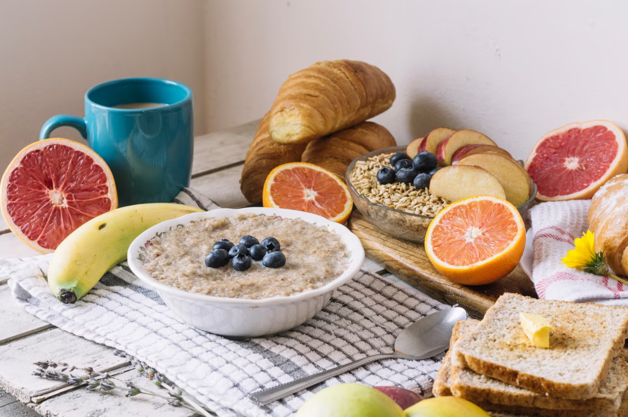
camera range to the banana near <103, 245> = 74.3 centimetres
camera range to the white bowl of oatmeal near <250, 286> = 65.4 centimetres
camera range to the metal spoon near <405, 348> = 66.5 centimetres
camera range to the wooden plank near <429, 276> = 73.9 centimetres
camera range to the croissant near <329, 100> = 85.5 centimetres
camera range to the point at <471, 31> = 89.0 centimetres
